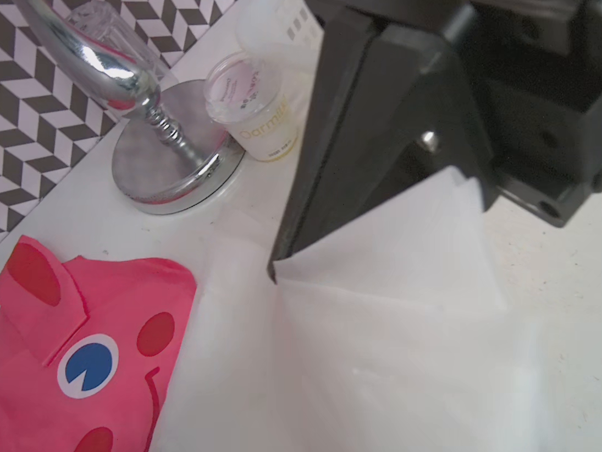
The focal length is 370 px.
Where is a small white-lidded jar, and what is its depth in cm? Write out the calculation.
Position in the image: (248, 104)
Opposite edges: (229, 132), (281, 78)
Apparent size = √((281 − 229)² + (132 − 78)²) = 75 px
Physical size ≈ 6.1 cm
Depth = focal length × physical size ÷ apparent size = 370 × 6.1 ÷ 75 = 30.1 cm
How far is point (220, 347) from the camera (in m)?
0.278
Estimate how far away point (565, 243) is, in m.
0.242
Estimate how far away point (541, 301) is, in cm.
23.4
